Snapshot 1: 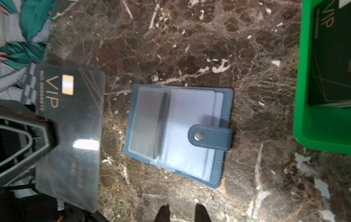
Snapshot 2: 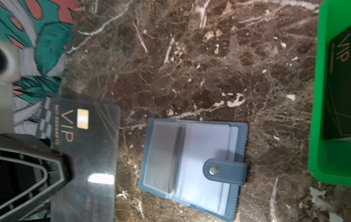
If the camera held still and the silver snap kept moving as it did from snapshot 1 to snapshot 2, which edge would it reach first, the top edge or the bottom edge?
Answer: the bottom edge
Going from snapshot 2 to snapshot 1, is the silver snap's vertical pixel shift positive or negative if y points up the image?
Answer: positive
